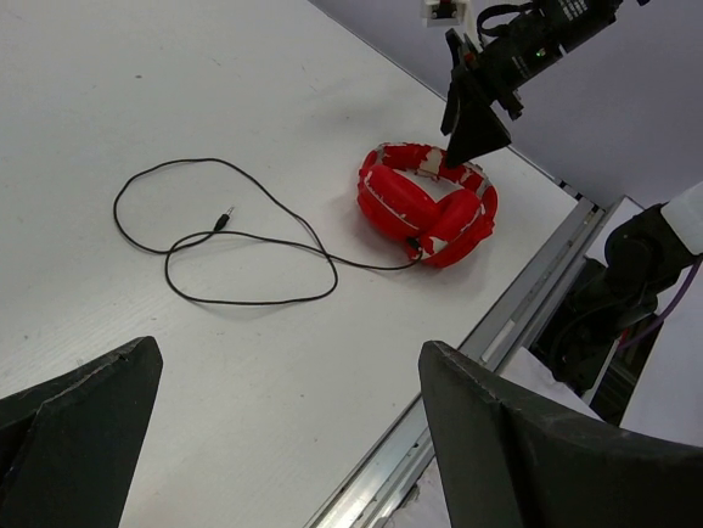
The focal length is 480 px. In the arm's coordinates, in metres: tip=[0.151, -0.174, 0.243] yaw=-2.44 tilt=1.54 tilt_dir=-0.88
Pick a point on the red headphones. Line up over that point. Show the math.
Red headphones: pixel (450, 225)
Where the gripper would land: (202, 515)
Error right in the picture ≈ 0.197 m
Error up in the picture ≈ 0.262 m
Picture right, in the arm's axes = (cos(yaw), sin(yaw)) = (cos(-2.44), sin(-2.44)) = (-0.764, -0.645)
Picture up, in the arm's axes = (-sin(yaw), cos(yaw)) = (0.645, -0.764)
Move = error right · picture right + error up · picture up = 0.197 · (-0.764, -0.645) + 0.262 · (0.645, -0.764) = (0.018, -0.327) m
New position = tip + move = (0.151, -0.174) + (0.018, -0.327) = (0.169, -0.501) m
Length of the move = √(0.018² + (-0.327)²) = 0.327 m
Already lined up (within 0.02 m)? 0.327 ≥ 0.02, so no
